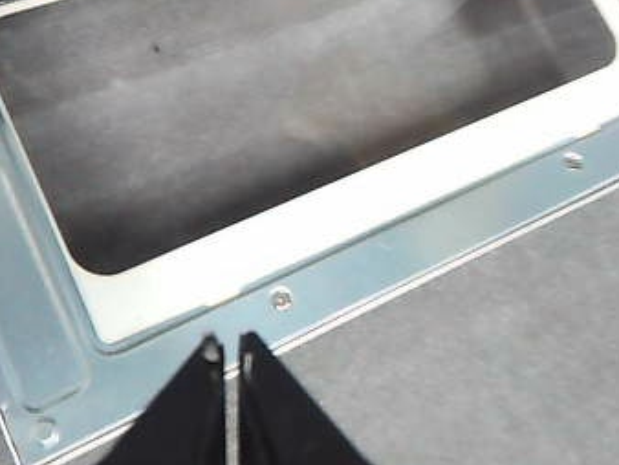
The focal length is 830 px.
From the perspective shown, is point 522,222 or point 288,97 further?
point 288,97

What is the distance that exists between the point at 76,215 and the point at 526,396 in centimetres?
17.6

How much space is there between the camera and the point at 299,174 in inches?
12.22

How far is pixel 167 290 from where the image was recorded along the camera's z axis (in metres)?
0.241

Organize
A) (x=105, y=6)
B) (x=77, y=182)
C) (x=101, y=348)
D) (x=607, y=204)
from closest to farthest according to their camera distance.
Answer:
(x=101, y=348) → (x=77, y=182) → (x=105, y=6) → (x=607, y=204)

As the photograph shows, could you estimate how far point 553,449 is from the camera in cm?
31.8

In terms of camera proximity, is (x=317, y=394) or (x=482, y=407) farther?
(x=482, y=407)

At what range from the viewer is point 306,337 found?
25.2cm

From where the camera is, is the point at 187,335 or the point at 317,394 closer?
the point at 187,335

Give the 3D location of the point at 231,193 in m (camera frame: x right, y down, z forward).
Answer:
(-0.028, -0.014, 0.299)

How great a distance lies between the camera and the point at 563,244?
0.343m

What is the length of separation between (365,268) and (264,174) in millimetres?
63

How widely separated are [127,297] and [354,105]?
0.133m

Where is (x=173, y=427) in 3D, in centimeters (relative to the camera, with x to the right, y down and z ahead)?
(-1.5, 2.2, 9.4)

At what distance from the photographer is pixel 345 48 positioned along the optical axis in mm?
332

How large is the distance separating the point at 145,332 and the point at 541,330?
16.3cm

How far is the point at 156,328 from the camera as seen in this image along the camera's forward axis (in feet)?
0.776

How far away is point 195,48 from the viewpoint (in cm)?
30.9

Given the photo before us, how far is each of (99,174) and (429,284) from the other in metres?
0.128

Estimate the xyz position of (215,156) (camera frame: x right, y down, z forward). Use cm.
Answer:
(-3.4, -2.8, 30.0)

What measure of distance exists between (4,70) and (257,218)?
0.354ft

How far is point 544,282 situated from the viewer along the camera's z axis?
0.335 metres

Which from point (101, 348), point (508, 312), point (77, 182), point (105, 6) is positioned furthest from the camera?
point (508, 312)
